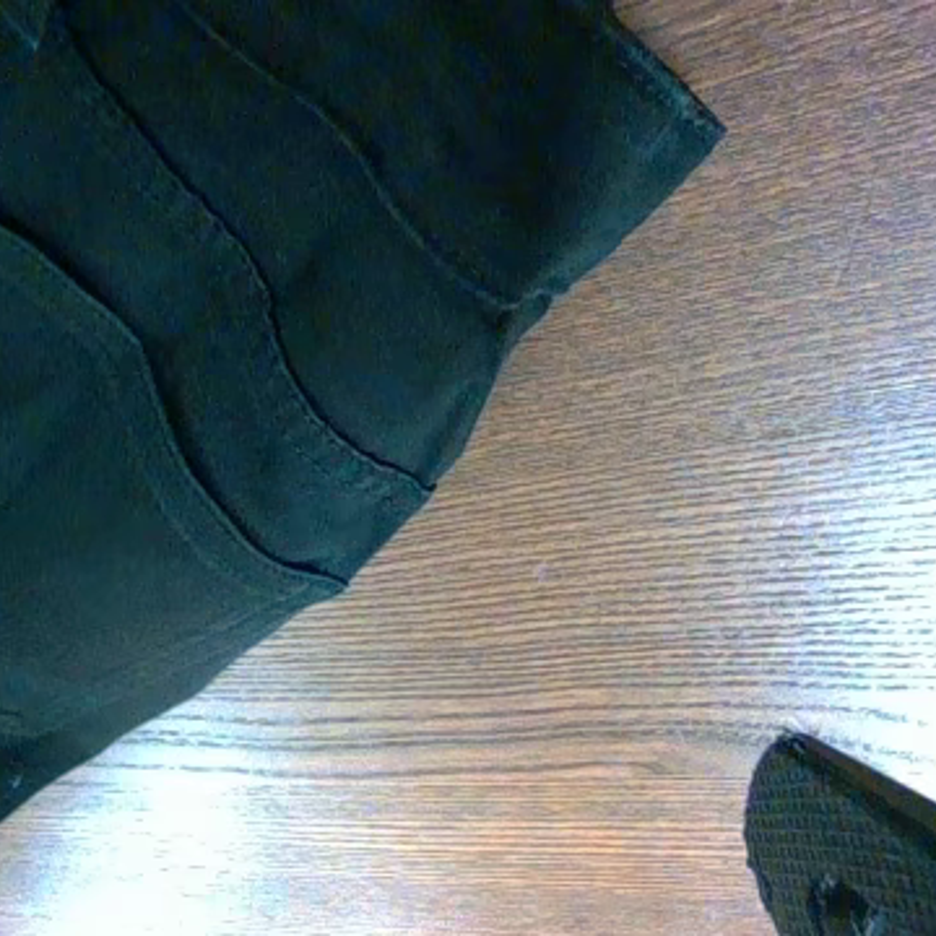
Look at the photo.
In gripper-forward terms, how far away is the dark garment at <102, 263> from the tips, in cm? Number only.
12.8

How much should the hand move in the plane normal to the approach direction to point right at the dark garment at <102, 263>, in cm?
left 6.2, then up 3.2

